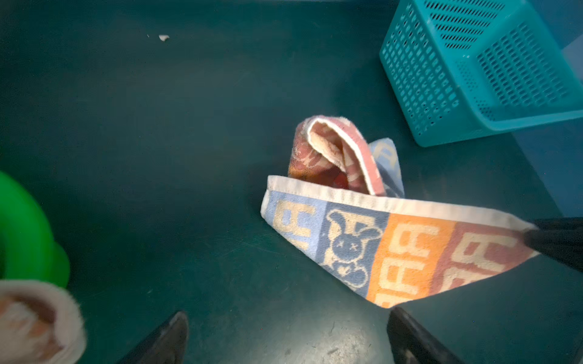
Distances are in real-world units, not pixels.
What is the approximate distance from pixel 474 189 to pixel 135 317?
0.516 meters

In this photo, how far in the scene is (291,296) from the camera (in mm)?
227

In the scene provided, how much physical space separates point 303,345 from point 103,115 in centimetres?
31.7

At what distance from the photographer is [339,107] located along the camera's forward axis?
1.053 feet

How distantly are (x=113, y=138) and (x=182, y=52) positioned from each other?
13.7cm

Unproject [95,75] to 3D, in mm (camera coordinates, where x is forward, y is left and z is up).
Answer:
(230, 218, 123)

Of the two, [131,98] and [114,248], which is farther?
[131,98]

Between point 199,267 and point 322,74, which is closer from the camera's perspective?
point 199,267

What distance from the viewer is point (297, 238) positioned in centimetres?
22.2

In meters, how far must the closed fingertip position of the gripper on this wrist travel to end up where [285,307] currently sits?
0.145

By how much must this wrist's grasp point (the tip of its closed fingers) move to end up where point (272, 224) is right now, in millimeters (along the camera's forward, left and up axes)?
(134, 17, 17)

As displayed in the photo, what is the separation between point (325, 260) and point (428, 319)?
17.5cm

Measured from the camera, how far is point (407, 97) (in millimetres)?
338

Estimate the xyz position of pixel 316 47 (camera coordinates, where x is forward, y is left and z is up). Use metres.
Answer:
(0.342, -0.048, 0.227)

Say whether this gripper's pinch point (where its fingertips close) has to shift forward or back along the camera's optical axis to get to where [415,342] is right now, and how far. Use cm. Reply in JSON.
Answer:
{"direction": "back", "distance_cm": 2.2}

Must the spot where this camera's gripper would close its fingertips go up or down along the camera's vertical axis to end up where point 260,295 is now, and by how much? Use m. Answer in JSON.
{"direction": "down", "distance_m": 0.053}

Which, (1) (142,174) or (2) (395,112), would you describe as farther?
(2) (395,112)

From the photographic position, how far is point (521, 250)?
176mm

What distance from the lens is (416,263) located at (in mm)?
203

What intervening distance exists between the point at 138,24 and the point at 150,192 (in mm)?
213

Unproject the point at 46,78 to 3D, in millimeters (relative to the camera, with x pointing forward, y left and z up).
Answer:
(215, 255, 113)

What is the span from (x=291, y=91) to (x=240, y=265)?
9.31 inches

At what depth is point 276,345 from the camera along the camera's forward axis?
0.691 ft

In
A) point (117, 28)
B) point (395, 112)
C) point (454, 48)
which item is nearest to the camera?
point (117, 28)

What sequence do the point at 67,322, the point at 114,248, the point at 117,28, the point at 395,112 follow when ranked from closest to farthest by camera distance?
the point at 67,322 < the point at 114,248 < the point at 117,28 < the point at 395,112

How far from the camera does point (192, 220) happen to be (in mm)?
219

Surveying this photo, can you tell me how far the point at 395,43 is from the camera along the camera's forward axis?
0.327 meters
